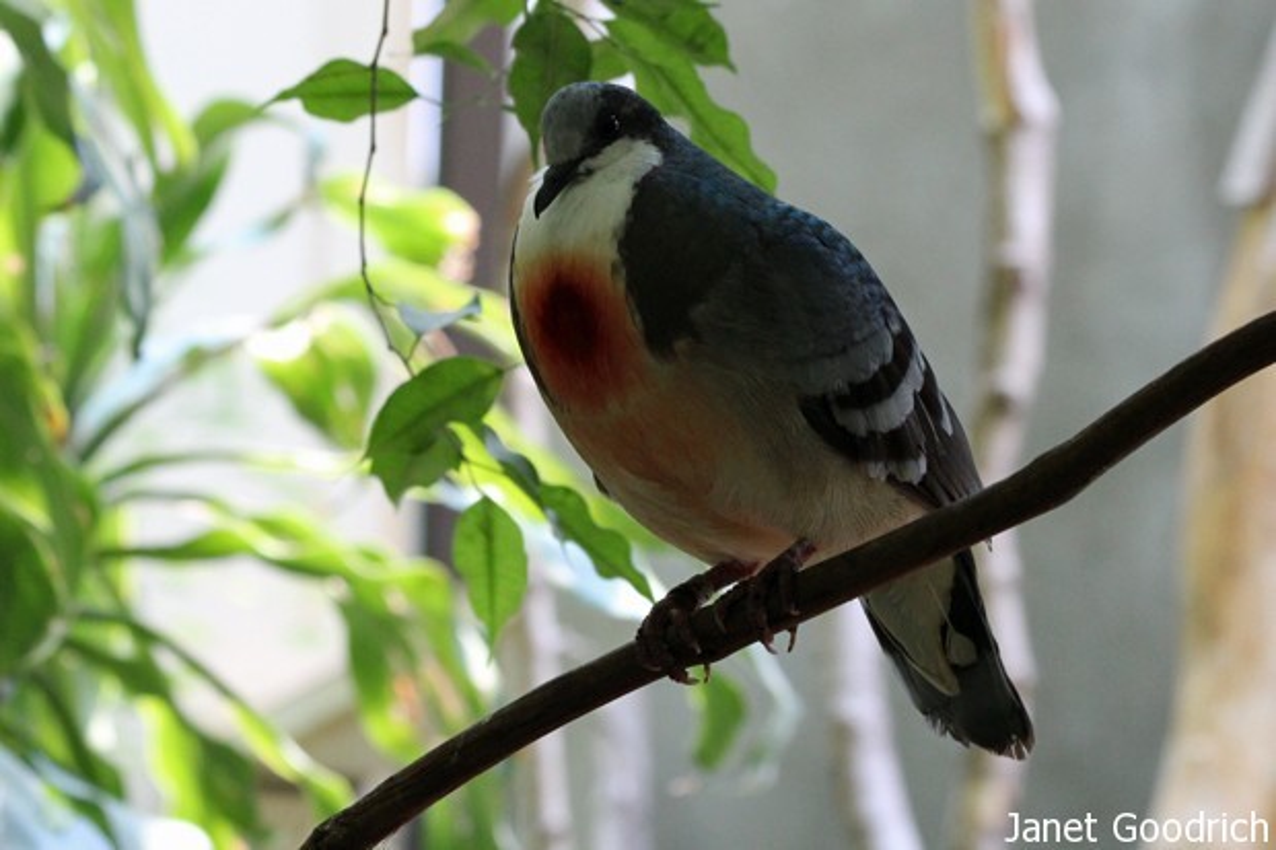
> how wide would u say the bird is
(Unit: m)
0.106 metres
